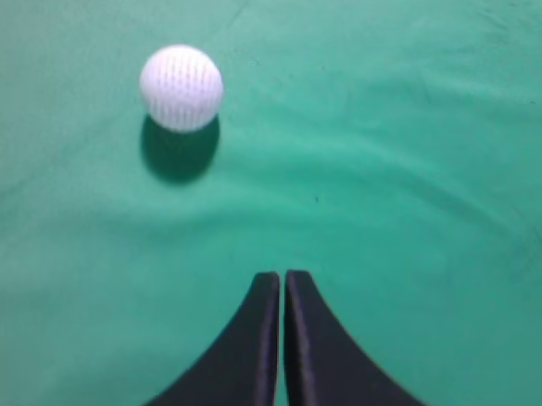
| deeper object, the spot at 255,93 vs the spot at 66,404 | the spot at 255,93 |
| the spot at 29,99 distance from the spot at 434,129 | 8.6 in |
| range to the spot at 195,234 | 9.2 in |
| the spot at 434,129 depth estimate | 10.0 in |
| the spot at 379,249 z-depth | 9.5 in |
